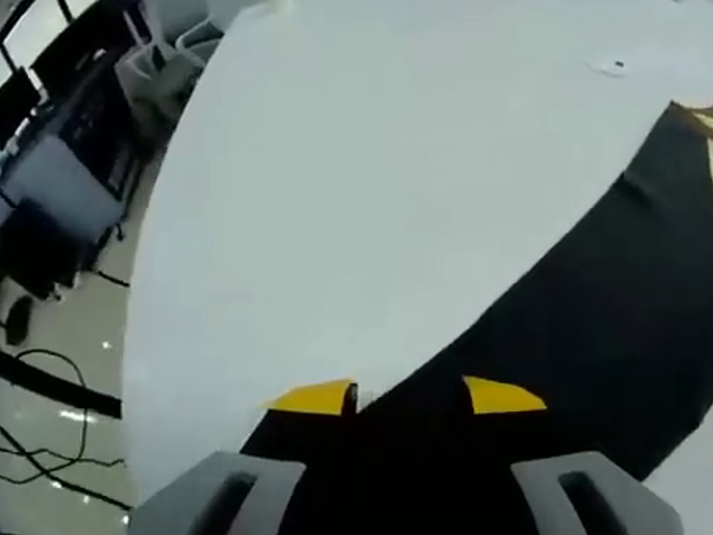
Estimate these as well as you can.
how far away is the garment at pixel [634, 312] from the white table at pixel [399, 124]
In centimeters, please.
Around 19.7 centimeters.

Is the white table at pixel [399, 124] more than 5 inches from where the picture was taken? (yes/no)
Yes.

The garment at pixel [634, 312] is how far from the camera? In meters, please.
Around 0.121 meters.

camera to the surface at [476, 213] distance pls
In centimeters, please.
Around 17.4 centimeters.

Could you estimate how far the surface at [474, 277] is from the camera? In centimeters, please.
Around 15.8 centimeters.

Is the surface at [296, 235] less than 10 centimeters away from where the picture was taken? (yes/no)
No.

